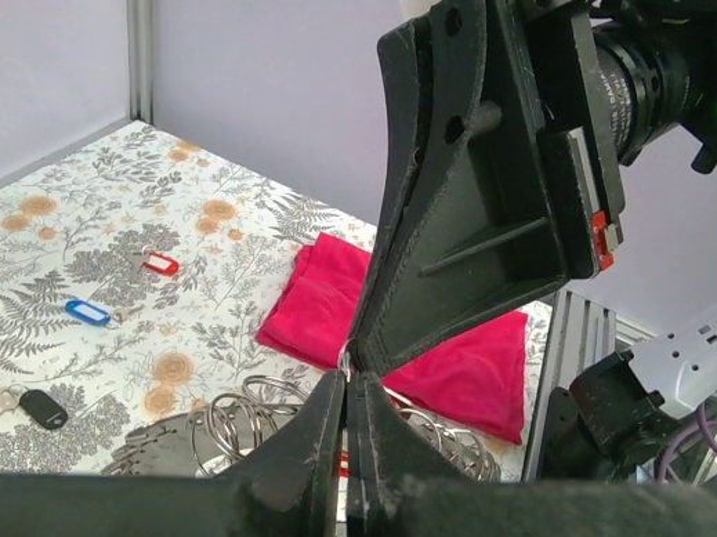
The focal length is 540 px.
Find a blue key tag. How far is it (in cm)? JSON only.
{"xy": [82, 309], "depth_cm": 55.9}
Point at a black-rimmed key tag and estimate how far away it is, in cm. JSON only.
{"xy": [36, 402], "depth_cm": 47.7}
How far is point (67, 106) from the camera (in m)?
0.753
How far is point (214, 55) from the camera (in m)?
0.792
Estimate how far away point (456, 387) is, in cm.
59.8
